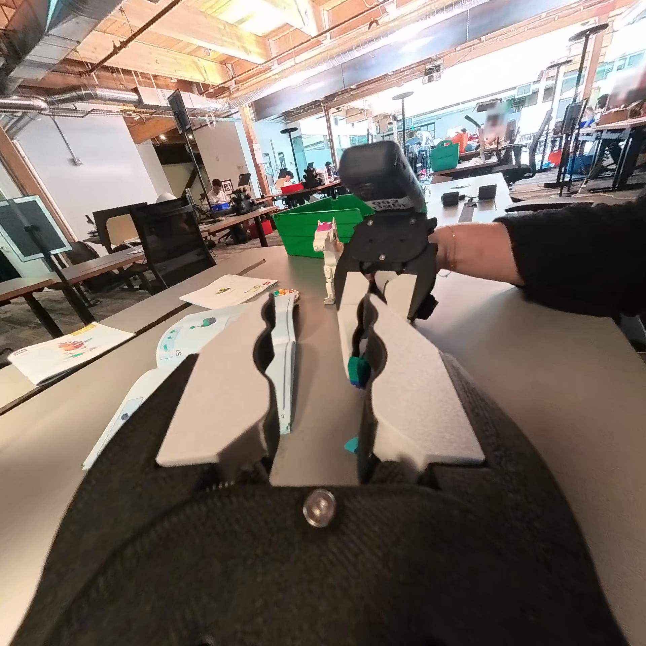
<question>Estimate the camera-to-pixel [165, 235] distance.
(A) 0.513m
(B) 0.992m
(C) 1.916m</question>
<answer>C</answer>
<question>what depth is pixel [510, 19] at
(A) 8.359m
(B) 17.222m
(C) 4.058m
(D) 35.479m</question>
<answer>C</answer>
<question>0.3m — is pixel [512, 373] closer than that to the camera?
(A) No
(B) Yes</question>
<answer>B</answer>
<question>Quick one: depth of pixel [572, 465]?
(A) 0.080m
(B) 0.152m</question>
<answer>B</answer>
